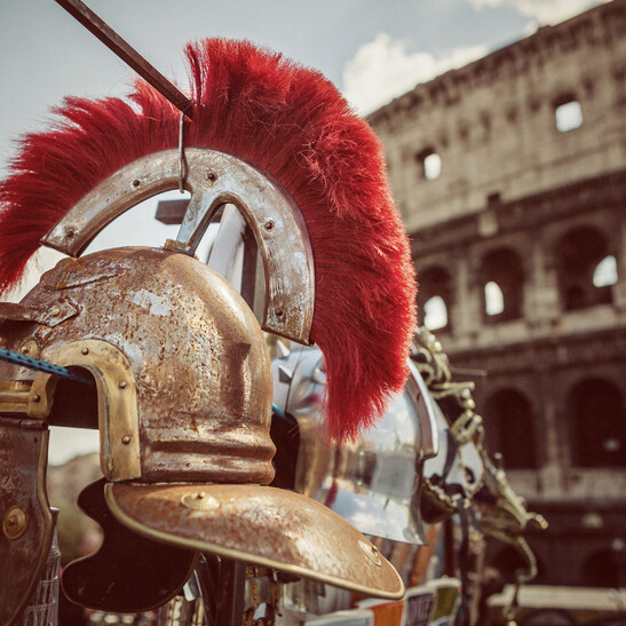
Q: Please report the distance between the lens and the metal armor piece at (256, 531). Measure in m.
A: 0.644 m.
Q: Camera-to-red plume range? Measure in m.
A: 0.841 m.
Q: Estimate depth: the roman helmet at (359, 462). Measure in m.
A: 1.086 m.
